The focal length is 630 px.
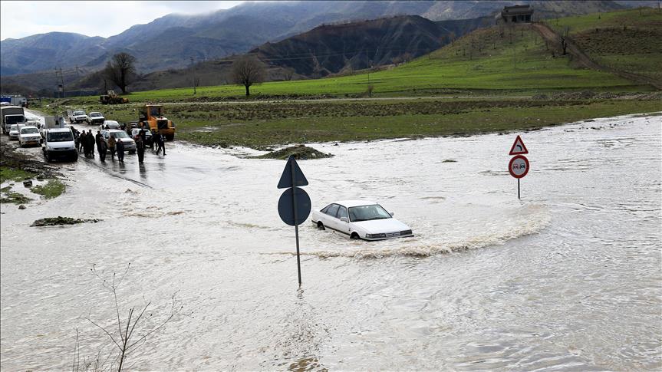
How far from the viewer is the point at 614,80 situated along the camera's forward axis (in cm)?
6538

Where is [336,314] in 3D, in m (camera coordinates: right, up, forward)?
(0.10, -2.36, 11.58)

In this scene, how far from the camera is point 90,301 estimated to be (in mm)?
12609

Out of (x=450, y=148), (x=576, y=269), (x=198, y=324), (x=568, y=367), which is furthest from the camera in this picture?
(x=450, y=148)

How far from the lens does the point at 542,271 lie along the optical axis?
13.5 meters

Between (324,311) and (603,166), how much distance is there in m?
20.6

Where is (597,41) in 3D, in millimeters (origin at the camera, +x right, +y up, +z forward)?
(26474, 14378, 62438)

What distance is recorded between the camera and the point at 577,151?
110 feet

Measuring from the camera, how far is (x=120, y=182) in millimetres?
28344

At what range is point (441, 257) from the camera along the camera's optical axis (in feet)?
49.6

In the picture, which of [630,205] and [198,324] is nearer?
[198,324]

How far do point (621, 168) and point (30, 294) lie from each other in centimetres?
2369

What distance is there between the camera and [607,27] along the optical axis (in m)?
63.7

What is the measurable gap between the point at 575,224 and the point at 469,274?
574 centimetres

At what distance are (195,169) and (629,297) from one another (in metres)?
24.4

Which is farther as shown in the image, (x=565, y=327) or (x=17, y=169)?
(x=17, y=169)

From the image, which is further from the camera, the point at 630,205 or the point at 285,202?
the point at 630,205

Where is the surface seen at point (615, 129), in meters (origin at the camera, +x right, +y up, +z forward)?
(19.80, 3.95, 43.81)

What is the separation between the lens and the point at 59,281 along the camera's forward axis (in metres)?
13.8

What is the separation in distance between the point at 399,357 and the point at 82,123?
6479 cm

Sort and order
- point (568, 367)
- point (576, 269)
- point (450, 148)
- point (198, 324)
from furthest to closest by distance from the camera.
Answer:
point (450, 148) > point (576, 269) > point (198, 324) > point (568, 367)

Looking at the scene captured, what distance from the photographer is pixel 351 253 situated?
15688 millimetres

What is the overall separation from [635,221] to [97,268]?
47.1 ft
